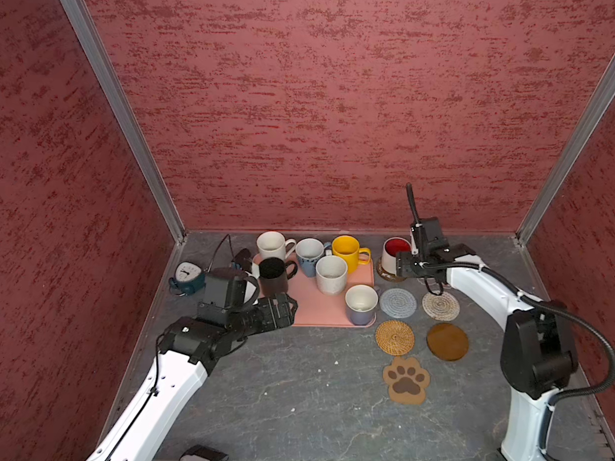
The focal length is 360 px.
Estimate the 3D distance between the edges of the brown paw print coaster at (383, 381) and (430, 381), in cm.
12.1
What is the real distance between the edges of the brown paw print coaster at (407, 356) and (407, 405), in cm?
12.2
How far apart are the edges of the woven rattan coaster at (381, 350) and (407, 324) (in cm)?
10.4
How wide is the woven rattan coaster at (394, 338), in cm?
10.0
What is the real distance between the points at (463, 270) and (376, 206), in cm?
56.7
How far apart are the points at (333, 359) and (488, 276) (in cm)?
47.9
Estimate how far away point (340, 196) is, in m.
1.146
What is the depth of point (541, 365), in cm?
53.0
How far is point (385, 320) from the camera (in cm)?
101.6
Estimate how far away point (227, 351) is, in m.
0.565
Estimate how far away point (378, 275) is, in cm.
112.5
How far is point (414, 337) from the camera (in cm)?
98.9
